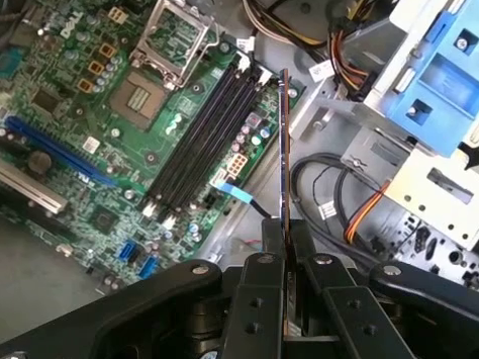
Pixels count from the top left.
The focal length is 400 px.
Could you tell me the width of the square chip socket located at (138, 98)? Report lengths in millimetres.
About 40 mm, judging by the image.
